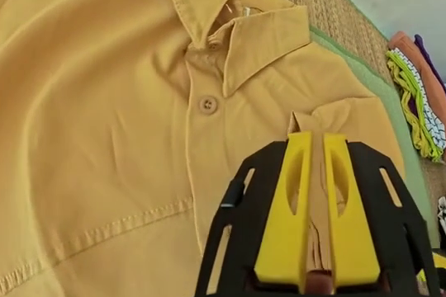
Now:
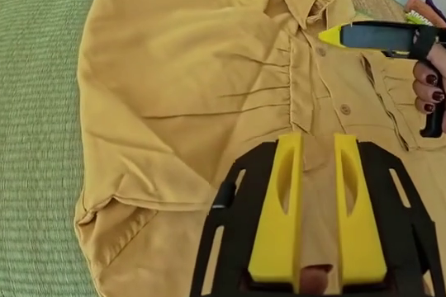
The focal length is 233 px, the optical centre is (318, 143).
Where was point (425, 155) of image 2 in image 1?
hidden
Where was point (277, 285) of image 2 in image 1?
on the gripper
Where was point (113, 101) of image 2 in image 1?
out of view
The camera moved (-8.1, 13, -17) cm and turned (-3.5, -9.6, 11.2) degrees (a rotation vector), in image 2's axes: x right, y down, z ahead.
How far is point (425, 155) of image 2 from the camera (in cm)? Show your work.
Same point in image 1: hidden, so can't triangulate
Depth by eye ≈ 45.0 cm
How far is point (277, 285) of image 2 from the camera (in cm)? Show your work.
Same point in image 1: it moves with the camera, so can't triangulate
Depth by eye ≈ 6.2 cm
